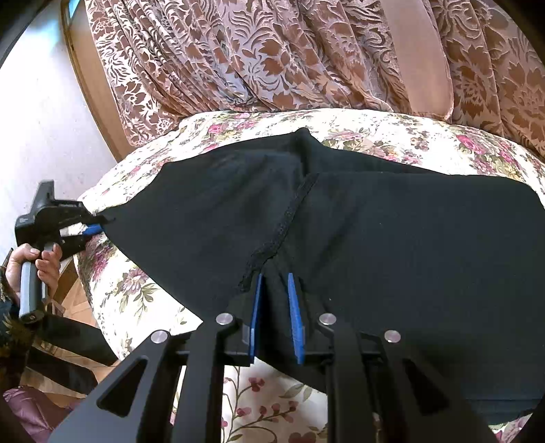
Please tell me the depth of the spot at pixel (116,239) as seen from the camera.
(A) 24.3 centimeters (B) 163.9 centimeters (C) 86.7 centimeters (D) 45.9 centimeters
A
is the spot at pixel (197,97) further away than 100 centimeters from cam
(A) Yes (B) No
B
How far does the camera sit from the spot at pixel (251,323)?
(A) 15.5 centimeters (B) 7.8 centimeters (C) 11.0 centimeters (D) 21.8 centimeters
B
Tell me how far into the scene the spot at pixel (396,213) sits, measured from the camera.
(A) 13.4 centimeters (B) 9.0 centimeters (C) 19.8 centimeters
A
